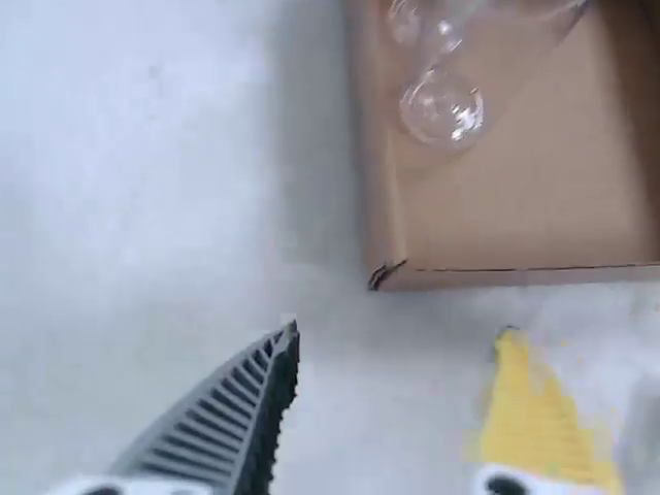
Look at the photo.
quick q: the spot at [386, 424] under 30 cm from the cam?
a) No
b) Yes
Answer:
b)
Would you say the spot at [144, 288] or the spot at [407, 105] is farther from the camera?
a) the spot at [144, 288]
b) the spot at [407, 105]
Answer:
b)
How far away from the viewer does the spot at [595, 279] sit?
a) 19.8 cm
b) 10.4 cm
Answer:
a)
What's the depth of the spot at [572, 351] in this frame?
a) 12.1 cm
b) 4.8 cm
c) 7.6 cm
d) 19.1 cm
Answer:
d)
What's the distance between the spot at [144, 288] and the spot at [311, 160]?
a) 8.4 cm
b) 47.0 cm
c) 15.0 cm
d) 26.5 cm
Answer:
a)
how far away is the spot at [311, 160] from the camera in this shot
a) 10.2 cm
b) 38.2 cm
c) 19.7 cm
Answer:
c)
